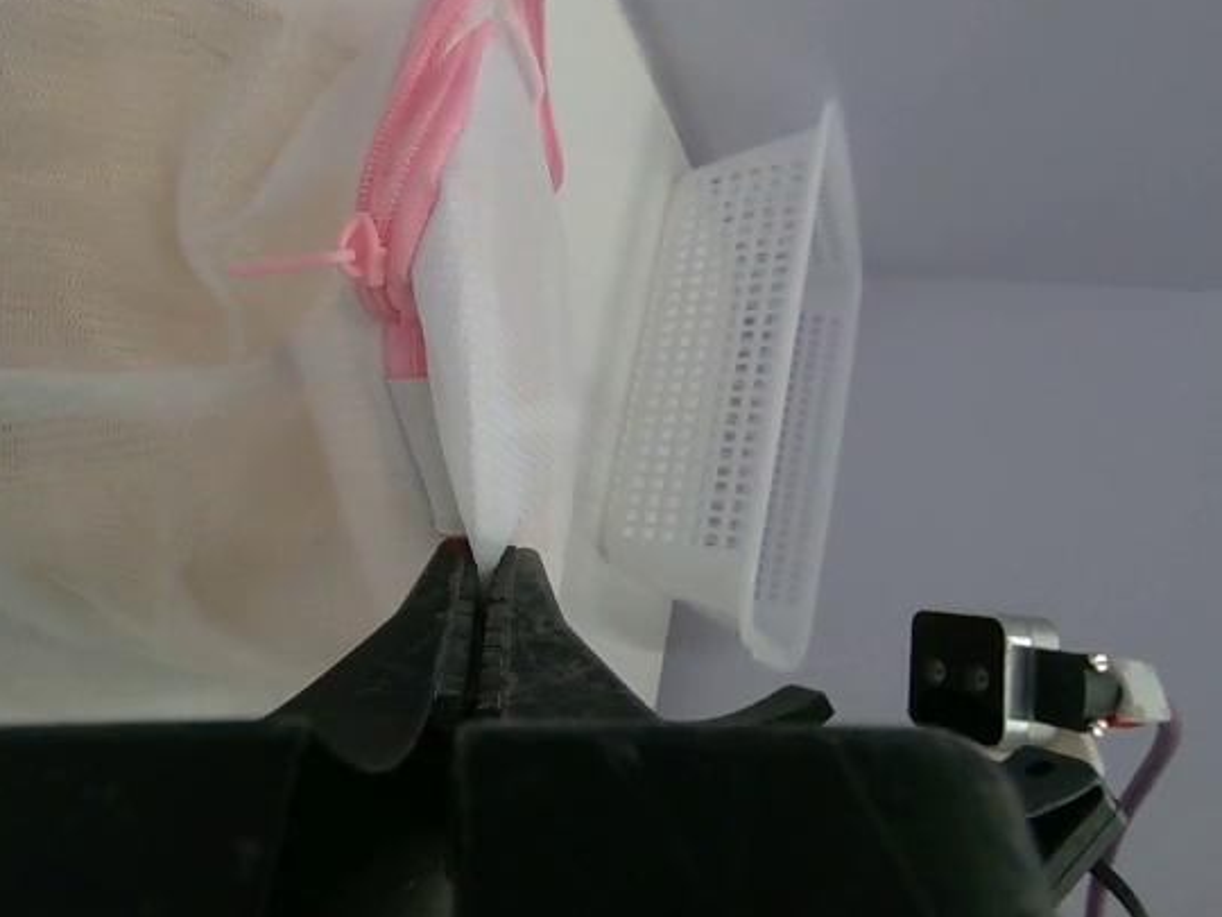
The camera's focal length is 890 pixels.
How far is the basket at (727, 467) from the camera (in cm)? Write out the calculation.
Physical size ≈ 29.8 cm
Opposite edges: (702, 610), (779, 141)
Size in the image = √((779 - 702)² + (610 - 141)²) = 475 px
Depth = focal length · physical size / size in the image = 890 · 29.8 / 475 = 55.8 cm
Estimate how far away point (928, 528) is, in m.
0.706
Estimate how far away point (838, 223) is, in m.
0.674
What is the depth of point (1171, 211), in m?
0.583
